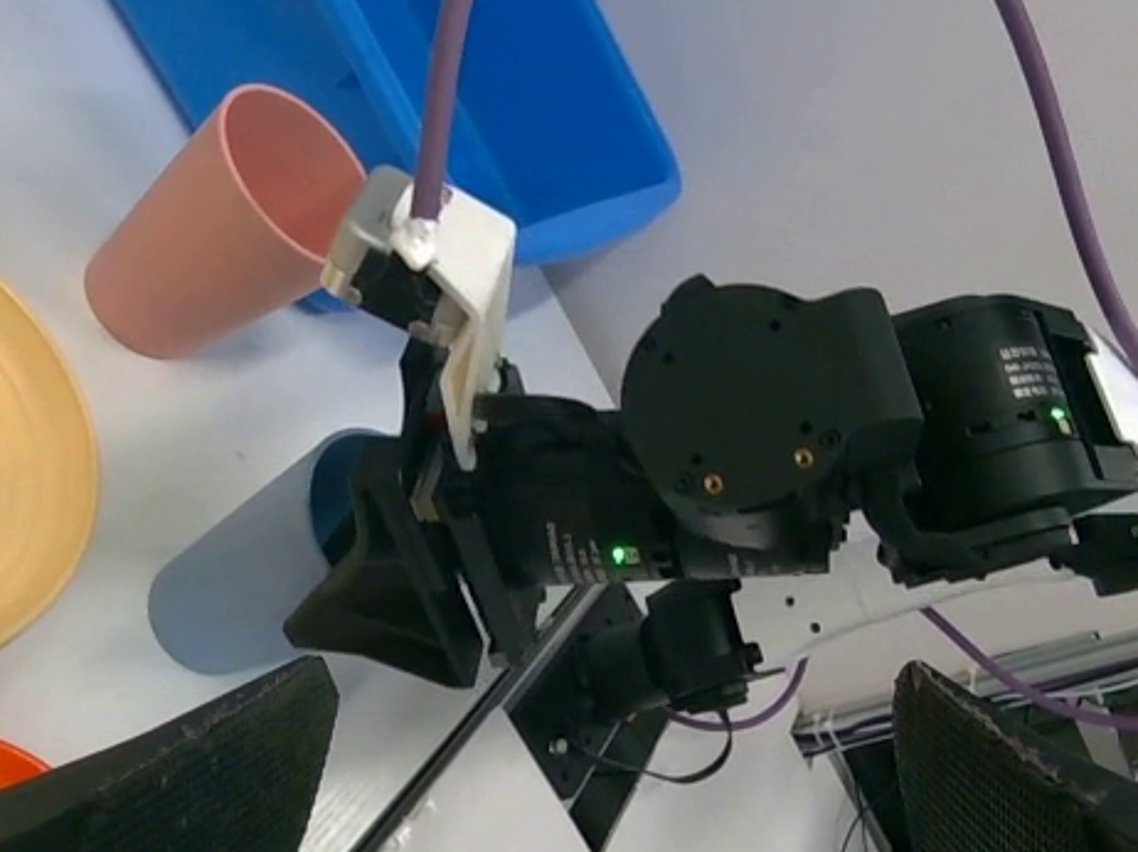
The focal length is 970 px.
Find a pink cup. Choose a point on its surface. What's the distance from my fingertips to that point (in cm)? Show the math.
Where the fingertips would meet: pixel (605, 671), depth ≈ 14.9 cm
Pink cup: pixel (220, 245), depth ≈ 41.2 cm
Ahead = object depth - fingertip depth = 41.2 - 14.9 = 26.3 cm
Right of the fingertips ≈ -17.6 cm
Down from the fingertips ≈ -15.3 cm
Total distance = √(ahead² + right² + down²) = √(26.3² + (-17.6)² + (-15.3)²) = 35.2 cm
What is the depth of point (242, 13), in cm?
49.1
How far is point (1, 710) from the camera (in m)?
0.369
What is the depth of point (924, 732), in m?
0.126
